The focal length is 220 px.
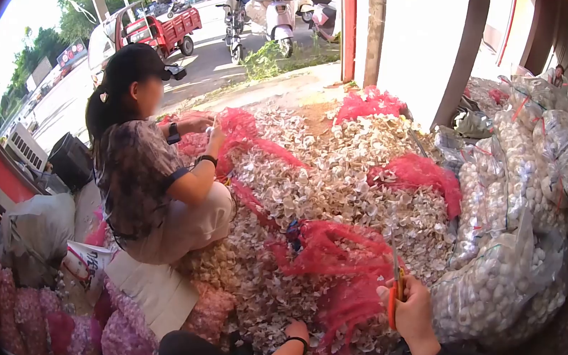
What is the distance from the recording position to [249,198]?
0.951 metres

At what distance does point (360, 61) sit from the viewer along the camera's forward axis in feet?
4.448

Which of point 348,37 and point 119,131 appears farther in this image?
point 348,37

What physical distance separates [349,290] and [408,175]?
604mm

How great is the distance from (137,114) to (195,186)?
28.9cm

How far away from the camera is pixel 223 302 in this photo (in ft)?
2.314

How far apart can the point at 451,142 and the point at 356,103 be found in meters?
0.684

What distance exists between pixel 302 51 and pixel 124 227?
9.798ft

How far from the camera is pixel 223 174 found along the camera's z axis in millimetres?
1099

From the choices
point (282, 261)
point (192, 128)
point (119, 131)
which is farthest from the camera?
point (192, 128)

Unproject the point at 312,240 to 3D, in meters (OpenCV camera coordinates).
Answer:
(0.097, 0.220, 0.741)

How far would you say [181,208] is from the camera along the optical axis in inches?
27.37

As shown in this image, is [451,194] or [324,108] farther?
[324,108]

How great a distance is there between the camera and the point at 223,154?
1.145 metres

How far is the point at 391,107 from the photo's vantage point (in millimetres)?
1221

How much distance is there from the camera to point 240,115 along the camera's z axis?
140.2 cm

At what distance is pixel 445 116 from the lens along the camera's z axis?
1042 mm

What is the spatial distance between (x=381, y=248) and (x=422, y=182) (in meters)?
0.418

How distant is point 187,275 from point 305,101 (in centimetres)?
129.0

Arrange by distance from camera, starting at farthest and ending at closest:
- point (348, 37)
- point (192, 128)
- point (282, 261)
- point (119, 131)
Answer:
point (348, 37), point (192, 128), point (282, 261), point (119, 131)

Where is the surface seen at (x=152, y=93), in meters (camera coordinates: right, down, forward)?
(-0.383, -0.246, 0.520)

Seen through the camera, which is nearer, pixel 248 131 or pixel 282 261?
pixel 282 261

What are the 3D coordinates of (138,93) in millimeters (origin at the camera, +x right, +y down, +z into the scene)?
(-412, -240, 489)
